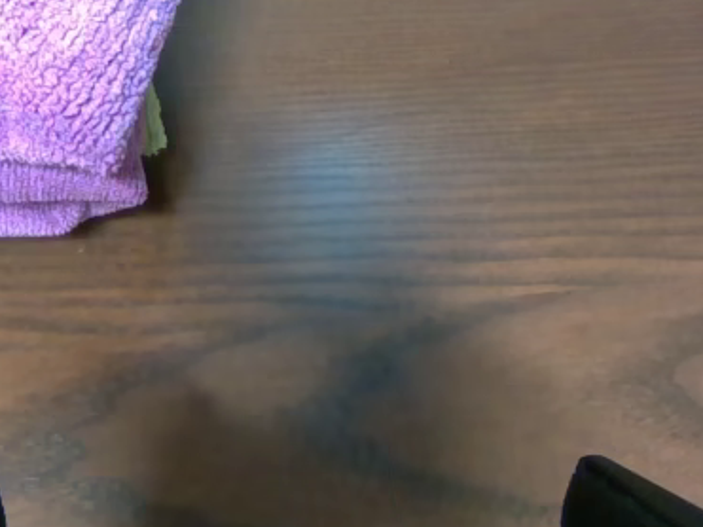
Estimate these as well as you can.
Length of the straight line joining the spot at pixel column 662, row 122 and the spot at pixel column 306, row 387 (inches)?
7.2 inches
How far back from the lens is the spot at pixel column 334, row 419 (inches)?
7.8 inches
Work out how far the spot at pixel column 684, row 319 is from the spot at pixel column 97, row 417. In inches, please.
7.9 inches
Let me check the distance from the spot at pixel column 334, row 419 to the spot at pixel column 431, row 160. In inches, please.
4.3 inches
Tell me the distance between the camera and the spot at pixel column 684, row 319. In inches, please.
9.0 inches
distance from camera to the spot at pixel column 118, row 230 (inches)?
8.6 inches
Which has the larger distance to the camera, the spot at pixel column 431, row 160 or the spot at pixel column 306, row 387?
the spot at pixel column 431, row 160
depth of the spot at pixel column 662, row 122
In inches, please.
10.5 inches
